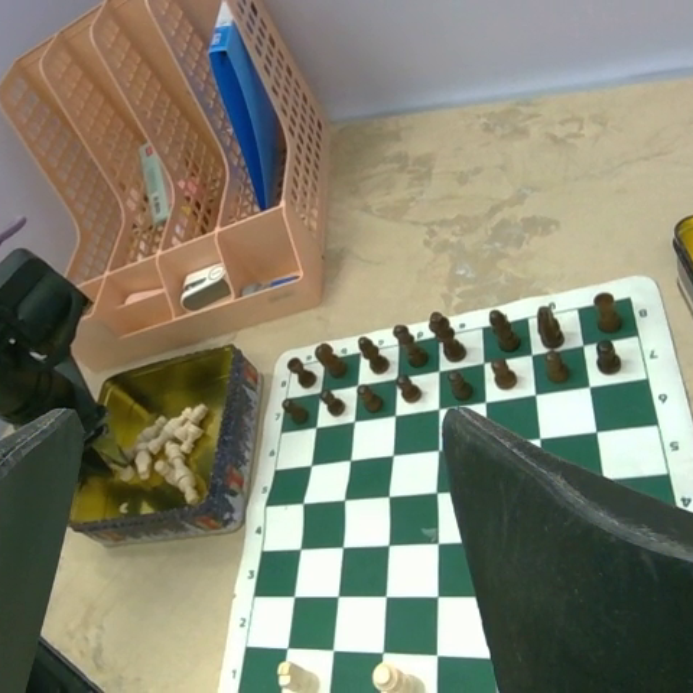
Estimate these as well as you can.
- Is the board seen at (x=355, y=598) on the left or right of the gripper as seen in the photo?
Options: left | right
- right
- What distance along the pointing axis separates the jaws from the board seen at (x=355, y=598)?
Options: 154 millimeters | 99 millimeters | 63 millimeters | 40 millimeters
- 63 millimeters
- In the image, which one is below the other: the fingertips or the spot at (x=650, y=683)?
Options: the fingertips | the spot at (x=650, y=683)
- the spot at (x=650, y=683)
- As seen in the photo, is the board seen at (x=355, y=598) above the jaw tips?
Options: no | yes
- no
